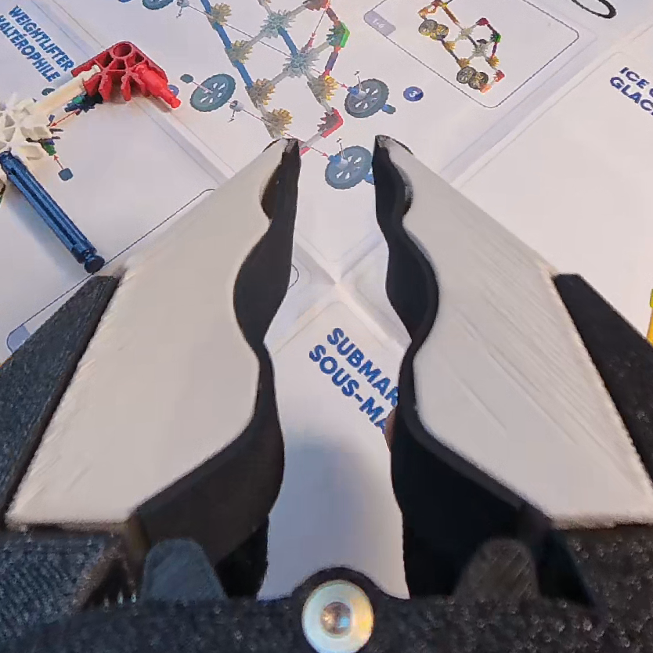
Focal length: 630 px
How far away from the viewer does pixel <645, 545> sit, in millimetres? 65 mm
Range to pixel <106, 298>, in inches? 3.6 in
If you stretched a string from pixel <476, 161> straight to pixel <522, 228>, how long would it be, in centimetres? 2.8 cm
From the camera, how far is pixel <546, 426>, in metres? 0.075 m
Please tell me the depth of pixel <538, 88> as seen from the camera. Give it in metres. 0.208 m
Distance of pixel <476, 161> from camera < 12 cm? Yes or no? No
